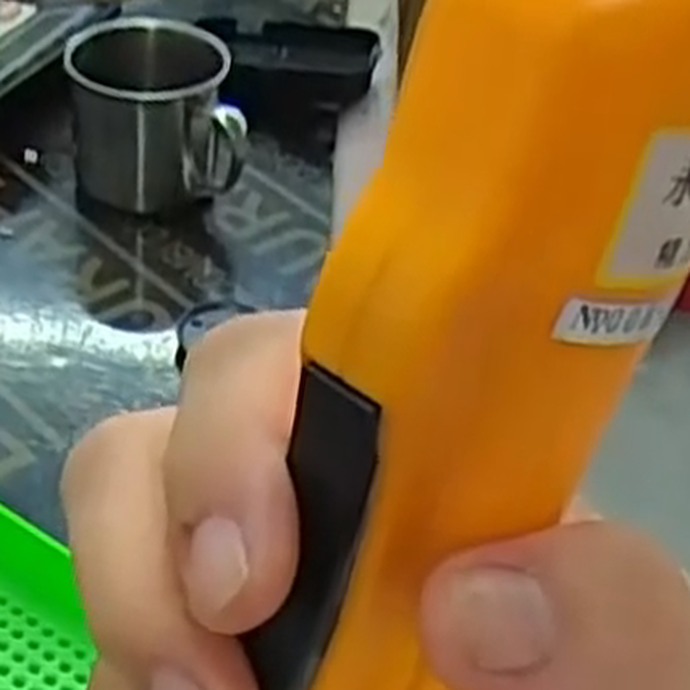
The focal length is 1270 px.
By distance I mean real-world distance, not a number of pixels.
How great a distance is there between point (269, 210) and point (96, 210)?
83 millimetres

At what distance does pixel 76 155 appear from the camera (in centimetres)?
63.6

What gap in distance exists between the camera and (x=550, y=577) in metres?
0.148

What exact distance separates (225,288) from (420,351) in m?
0.443

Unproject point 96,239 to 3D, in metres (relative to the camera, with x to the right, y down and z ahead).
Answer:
(-0.116, -0.048, 0.588)

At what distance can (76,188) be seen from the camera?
61.9cm

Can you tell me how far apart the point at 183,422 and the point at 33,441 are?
34.4 centimetres

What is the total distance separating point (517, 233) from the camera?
13.3 centimetres

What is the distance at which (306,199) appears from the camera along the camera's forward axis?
633 millimetres

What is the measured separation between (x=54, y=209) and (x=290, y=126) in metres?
0.139

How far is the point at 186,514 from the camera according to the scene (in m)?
0.149

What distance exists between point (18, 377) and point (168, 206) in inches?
5.33

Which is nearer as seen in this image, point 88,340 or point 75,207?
point 88,340

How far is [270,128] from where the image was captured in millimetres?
673

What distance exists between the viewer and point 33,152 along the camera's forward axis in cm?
63.2

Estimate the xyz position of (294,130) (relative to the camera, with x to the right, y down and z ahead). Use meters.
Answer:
(-0.028, -0.111, 0.678)

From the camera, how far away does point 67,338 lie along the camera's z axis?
0.529m

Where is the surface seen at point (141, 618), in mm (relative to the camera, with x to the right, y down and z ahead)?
(-25, 34, 155)

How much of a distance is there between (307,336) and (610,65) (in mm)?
41
